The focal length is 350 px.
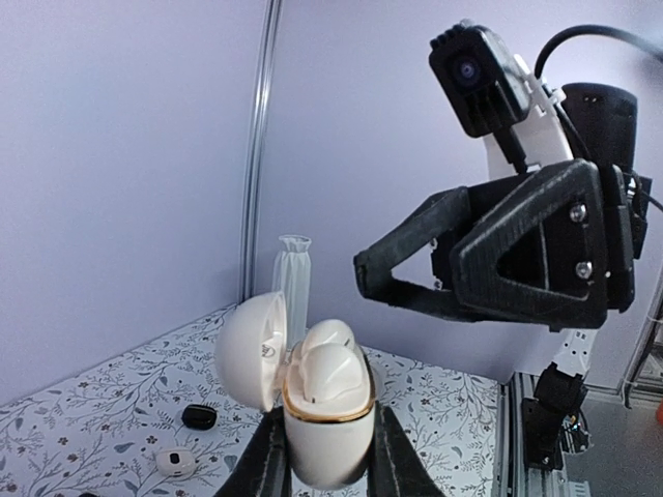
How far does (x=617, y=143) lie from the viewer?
153 millimetres

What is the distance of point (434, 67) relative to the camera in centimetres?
15.3

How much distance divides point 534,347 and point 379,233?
44.3cm

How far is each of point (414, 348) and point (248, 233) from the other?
522mm

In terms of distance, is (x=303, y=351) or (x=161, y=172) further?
(x=161, y=172)

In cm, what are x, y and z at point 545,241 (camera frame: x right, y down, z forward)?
(8.0, -0.1, 11.4)

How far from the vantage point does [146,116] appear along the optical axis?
0.58 metres

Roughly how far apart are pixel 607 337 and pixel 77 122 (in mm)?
1118

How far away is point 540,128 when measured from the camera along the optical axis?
5.89 inches

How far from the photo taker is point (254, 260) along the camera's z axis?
96.1cm

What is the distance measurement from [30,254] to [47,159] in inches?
5.92

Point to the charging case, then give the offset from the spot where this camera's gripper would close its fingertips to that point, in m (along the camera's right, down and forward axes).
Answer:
(326, 435), offset (-0.001, -0.010, -0.025)

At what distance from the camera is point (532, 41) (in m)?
0.57

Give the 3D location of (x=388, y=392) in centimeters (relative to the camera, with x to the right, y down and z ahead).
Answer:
(11.6, 28.4, 62.5)

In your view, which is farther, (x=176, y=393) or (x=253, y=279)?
(x=253, y=279)

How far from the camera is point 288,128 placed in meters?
0.85

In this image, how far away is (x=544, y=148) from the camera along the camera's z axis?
15.2 centimetres
